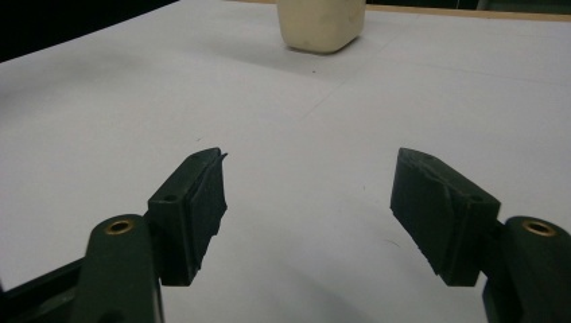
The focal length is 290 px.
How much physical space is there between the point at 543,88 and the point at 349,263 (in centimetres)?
21.8

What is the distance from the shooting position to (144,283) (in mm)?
52

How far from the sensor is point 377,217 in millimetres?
157

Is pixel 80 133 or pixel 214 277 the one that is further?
pixel 80 133

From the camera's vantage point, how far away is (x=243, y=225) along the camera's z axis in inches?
6.45

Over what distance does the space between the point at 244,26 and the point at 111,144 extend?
28.9 cm

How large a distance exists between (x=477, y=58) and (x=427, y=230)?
0.267m

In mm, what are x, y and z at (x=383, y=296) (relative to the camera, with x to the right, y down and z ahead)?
(42, 59, 126)

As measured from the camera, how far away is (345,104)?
0.244m

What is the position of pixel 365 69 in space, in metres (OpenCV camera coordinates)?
(0.079, -0.091, 0.288)

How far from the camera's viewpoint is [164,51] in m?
0.399

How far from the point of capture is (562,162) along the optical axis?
0.169m

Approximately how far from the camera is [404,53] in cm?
30.5

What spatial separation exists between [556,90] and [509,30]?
0.444ft

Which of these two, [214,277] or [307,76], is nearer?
[214,277]

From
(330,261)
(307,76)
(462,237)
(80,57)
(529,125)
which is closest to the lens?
(462,237)

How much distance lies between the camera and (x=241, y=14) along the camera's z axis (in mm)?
497

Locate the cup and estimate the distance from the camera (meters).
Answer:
[322, 24], 0.297 meters
